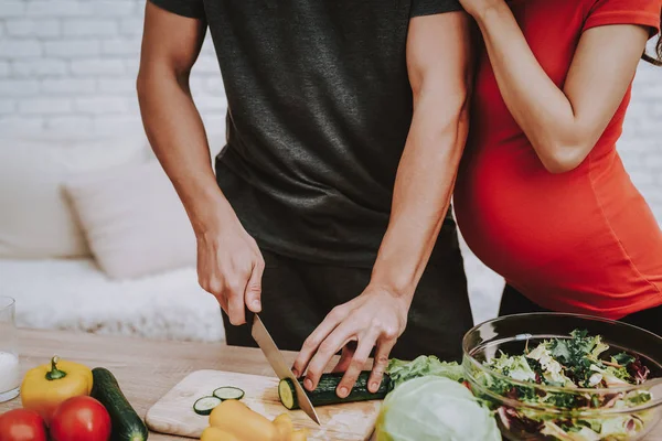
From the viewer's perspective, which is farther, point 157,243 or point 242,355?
point 157,243

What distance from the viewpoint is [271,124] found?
1531 mm

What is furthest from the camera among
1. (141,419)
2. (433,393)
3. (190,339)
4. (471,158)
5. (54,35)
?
(54,35)

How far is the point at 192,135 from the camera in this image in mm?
1555

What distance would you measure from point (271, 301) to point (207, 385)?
1.31 feet

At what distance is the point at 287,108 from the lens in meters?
1.52

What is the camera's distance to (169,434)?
3.71 feet

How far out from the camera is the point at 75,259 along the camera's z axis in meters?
3.17

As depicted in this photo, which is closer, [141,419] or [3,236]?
[141,419]

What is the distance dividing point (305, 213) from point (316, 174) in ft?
0.30

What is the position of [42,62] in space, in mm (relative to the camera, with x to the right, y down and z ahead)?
(-1462, -802, 3457)

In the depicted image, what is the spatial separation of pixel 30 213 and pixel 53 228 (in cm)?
13

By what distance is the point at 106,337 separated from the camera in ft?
5.14

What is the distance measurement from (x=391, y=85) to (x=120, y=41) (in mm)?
2337

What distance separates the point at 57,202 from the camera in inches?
123

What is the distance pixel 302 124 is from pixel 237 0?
11.8 inches

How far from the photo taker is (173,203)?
305cm

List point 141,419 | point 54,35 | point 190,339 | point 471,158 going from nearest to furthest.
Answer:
point 141,419, point 471,158, point 190,339, point 54,35

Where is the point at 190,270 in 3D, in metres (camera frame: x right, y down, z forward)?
(-0.61, 0.22, 2.95)

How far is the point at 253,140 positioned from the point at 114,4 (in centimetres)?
217

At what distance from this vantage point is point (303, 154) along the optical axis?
1.54m

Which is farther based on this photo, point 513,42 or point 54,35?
point 54,35

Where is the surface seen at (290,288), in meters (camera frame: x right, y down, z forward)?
(-0.10, 0.16, 1.64)
